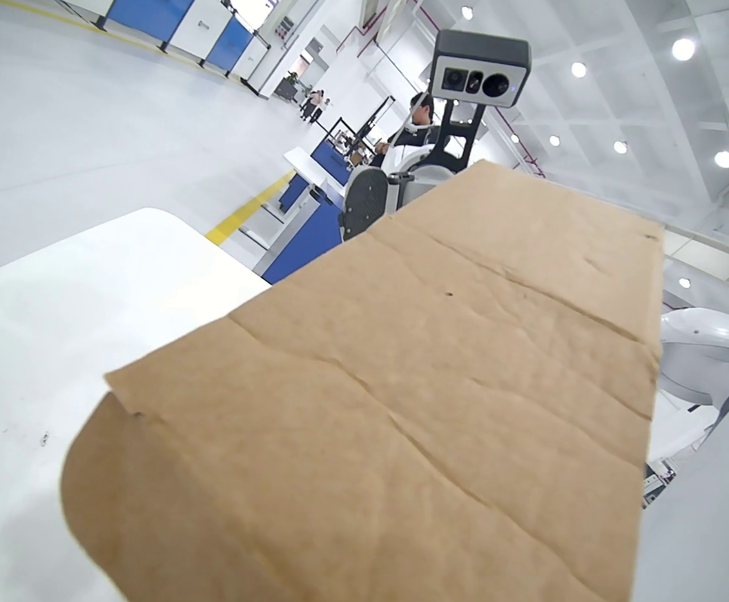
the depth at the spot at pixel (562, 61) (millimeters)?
about 5565 millimeters
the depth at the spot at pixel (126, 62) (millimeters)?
about 2889 millimeters
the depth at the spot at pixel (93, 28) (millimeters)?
about 2892 millimeters
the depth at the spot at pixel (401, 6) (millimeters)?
about 5953 millimeters
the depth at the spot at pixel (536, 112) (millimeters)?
about 6555 millimeters
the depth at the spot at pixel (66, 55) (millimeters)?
about 2137 millimeters
